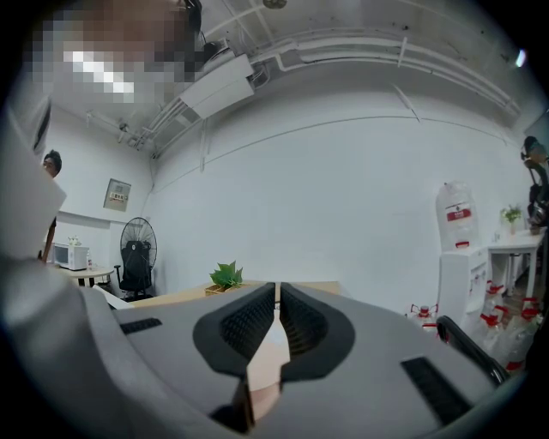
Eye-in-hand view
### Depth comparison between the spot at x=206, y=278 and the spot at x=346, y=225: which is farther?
the spot at x=206, y=278

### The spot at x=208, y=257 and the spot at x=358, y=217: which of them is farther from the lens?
the spot at x=208, y=257

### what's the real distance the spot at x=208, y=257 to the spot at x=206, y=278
23.8 cm

